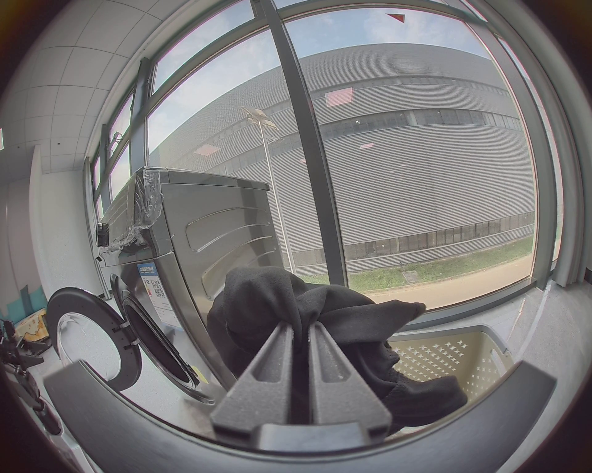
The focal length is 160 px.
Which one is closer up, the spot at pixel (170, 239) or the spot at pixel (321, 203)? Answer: spot at pixel (170, 239)
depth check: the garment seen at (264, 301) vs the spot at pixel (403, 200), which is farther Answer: spot at pixel (403, 200)
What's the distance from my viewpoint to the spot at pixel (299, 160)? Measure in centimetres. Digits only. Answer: 70.4
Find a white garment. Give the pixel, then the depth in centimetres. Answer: white garment not found
